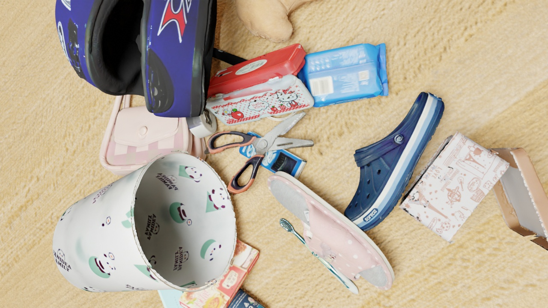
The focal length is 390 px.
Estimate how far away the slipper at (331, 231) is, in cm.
67.0
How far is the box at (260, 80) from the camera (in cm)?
70.4
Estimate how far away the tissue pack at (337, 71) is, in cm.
68.0
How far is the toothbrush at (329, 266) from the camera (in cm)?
71.6
